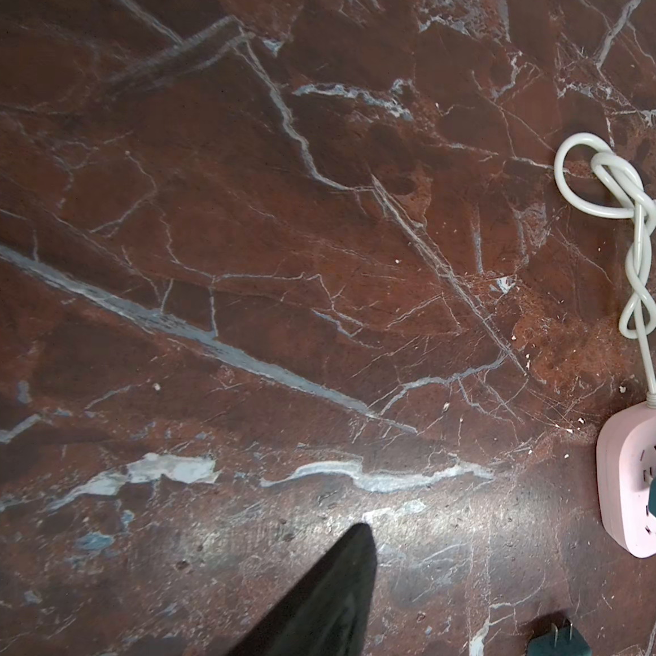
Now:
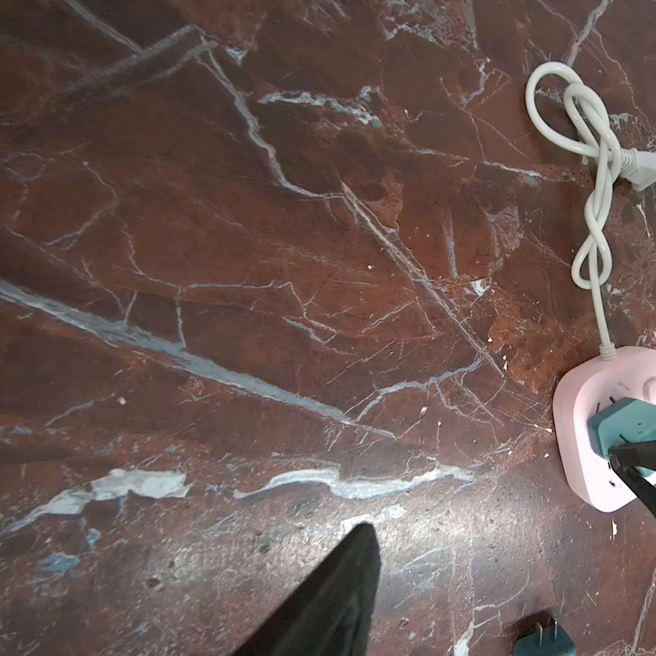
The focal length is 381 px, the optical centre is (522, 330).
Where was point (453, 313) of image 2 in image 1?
[478, 310]
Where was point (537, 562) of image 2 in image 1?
[553, 563]
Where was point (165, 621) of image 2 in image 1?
[193, 603]
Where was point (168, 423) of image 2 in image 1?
[200, 410]
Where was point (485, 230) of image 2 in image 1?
[512, 227]
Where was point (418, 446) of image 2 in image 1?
[440, 442]
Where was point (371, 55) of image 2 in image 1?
[404, 47]
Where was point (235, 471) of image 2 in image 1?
[262, 459]
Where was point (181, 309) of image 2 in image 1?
[214, 298]
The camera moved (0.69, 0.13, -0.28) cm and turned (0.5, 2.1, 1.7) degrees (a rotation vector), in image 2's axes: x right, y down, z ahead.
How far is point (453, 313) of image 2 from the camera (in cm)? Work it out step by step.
Same point in image 1: (478, 310)
Lens distortion: small
With the camera's turn undone = (478, 310) rotated by (-0.5, -2.1, -1.7) degrees = (463, 315)
Parallax in x = 463 − 453 = 10 px
Pixels from centre = 463 − 522 = -59 px
Depth = (focal length × move right − pixels from centre × move ahead) / parallax = (381 × 0.69 − (-59) × (-0.28)) / 10 = (262.89 − 16.52) / 10 = 246.37 / 10 = 24.6 cm
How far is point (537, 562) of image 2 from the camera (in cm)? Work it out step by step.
Same point in image 1: (553, 563)
Lens distortion: small, but non-square pixels can throw off triangulation
Estimated depth ≈ 27.8 cm
